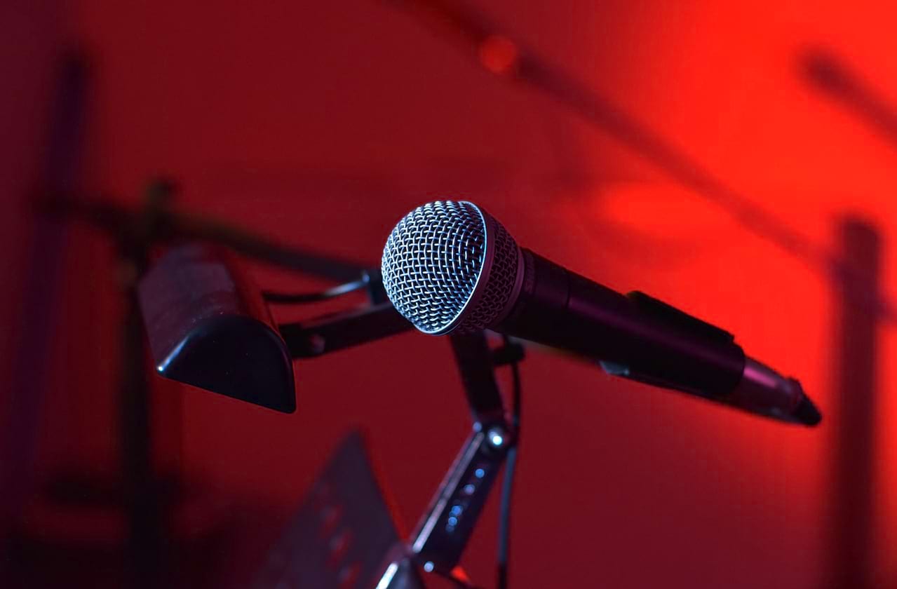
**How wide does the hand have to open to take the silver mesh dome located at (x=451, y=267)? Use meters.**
0.053 meters

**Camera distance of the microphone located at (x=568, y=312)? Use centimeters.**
48.2 centimeters

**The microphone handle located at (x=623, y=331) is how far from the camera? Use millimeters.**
499 millimeters

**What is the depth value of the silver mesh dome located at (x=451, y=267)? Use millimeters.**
466 millimeters

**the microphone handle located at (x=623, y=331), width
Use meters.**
0.034 meters

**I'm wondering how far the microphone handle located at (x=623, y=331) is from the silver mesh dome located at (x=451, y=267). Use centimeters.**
8.2 centimeters

